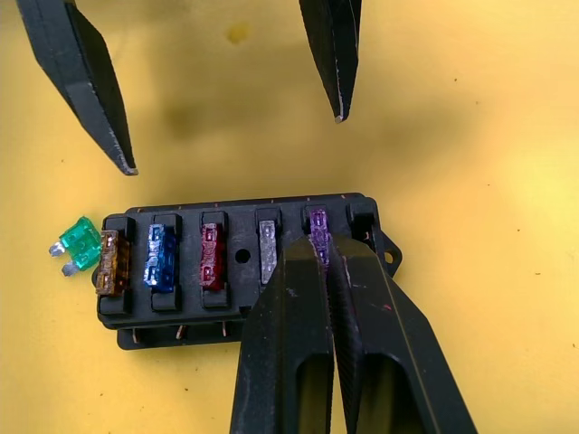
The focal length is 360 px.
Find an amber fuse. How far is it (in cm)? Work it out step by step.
Pixel: (109, 262)
Edge pixels: (109, 296), (117, 230)
Apparent size = √((117 − 109)² + (296 − 230)²) = 66 px
Real size ≈ 1.9 cm
Distance from the camera = focal length × real size / apparent size = 360 × 1.9 / 66 = 10.4 cm
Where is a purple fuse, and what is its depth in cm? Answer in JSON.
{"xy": [316, 226], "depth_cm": 10.8}
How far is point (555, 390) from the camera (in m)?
0.12
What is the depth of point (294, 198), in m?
0.12
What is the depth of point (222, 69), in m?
0.16
